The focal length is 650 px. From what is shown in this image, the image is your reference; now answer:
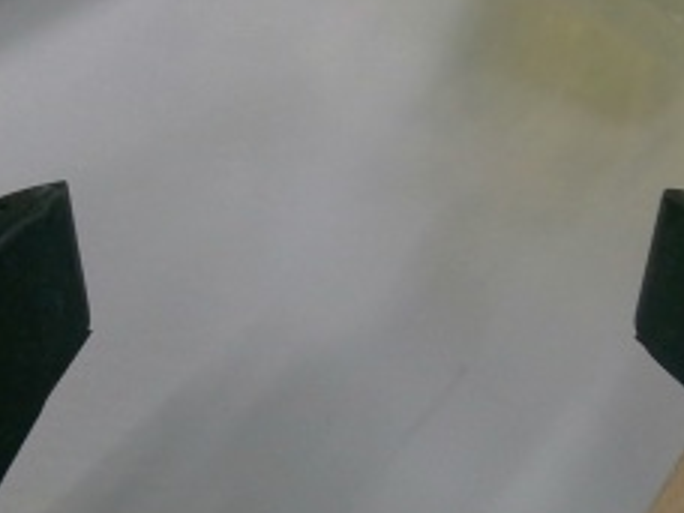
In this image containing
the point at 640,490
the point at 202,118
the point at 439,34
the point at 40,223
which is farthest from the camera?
the point at 439,34

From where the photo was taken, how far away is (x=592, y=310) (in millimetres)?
156

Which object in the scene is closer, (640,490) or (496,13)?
(640,490)

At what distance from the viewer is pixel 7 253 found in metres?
0.078

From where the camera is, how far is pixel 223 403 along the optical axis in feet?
0.442

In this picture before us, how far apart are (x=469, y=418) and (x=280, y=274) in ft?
0.171

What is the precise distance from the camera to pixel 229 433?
0.433ft

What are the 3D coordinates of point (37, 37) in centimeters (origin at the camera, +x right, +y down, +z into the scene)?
(-8.6, -6.2, 17.9)

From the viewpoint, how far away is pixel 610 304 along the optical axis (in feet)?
0.518

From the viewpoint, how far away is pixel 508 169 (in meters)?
0.175

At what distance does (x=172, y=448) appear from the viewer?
129 mm

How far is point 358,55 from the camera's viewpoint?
0.621 ft

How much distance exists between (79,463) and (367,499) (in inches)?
2.22

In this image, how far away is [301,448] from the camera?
0.434 feet

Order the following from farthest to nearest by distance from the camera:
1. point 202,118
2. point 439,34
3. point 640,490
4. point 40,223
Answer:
point 439,34 > point 202,118 > point 640,490 > point 40,223

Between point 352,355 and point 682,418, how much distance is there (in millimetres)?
73

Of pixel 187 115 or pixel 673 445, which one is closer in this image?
pixel 673 445

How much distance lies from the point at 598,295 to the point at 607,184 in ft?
0.115

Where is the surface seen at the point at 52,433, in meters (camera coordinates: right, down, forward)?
(-0.057, 0.035, 0.128)

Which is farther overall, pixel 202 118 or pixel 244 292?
pixel 202 118

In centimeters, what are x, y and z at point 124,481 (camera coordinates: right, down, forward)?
(-4.2, 4.3, 12.5)

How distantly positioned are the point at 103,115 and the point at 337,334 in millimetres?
85

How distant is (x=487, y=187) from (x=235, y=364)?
8.0 cm
